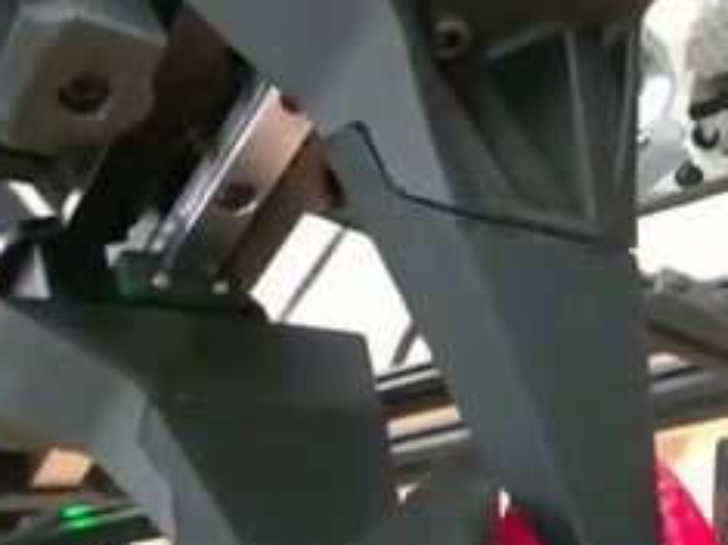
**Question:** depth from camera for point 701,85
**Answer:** Point 701,85 sits about 226 centimeters away.

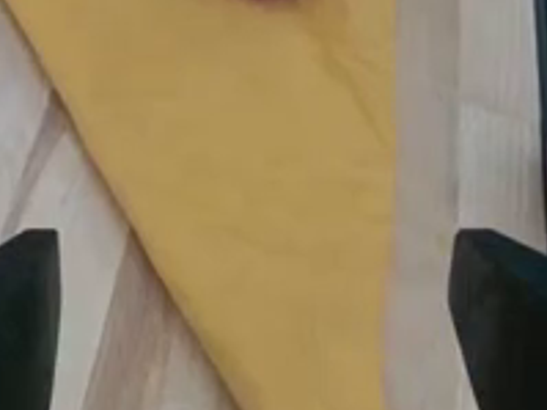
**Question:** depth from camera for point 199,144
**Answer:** Point 199,144 sits about 38 centimeters away.

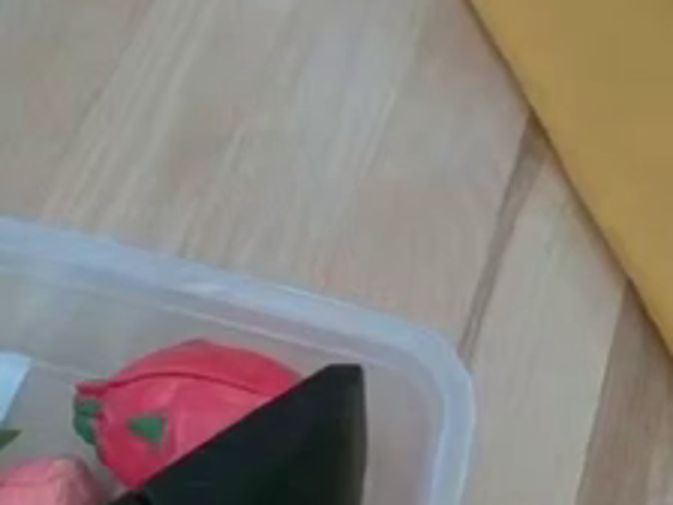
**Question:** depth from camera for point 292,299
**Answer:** Point 292,299 sits about 26 centimeters away.

